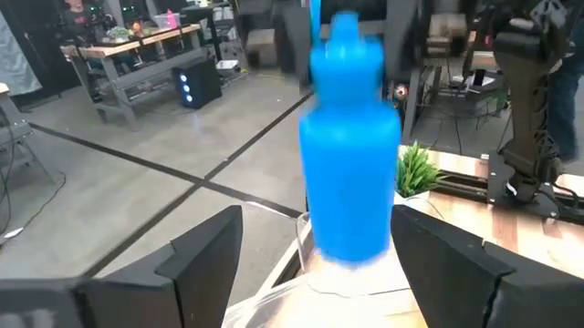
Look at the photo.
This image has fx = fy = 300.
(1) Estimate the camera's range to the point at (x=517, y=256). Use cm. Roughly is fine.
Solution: About 7 centimeters
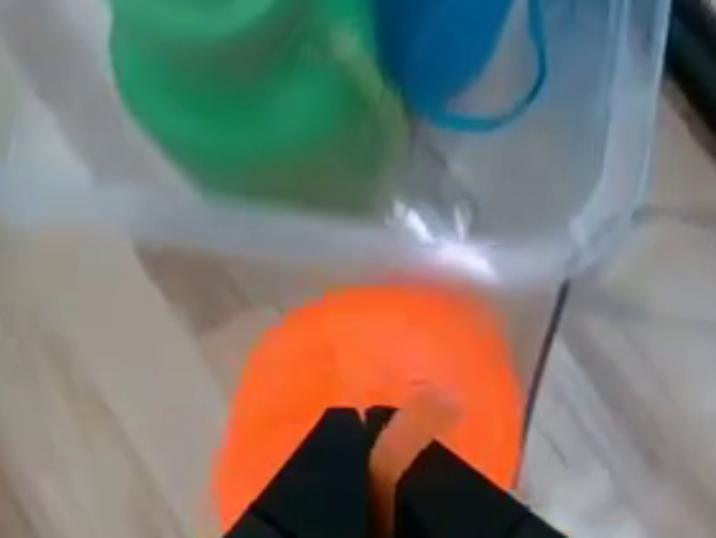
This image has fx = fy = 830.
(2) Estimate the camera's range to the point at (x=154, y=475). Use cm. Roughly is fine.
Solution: About 33 centimeters
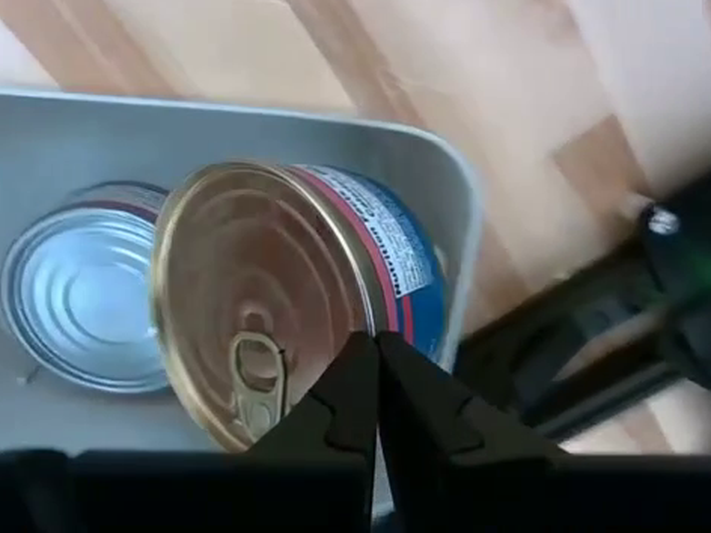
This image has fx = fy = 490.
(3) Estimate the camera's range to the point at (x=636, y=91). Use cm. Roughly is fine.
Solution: About 20 centimeters
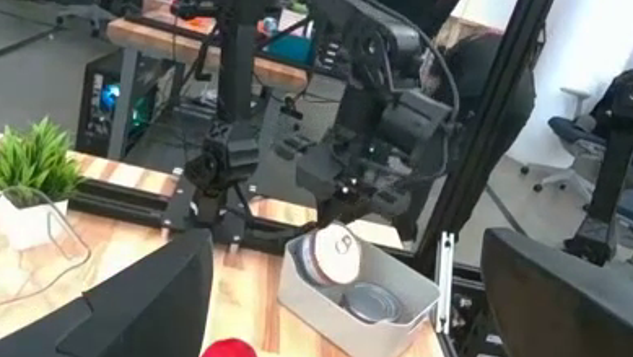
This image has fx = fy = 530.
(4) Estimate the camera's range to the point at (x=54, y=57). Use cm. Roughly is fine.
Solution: About 381 centimeters
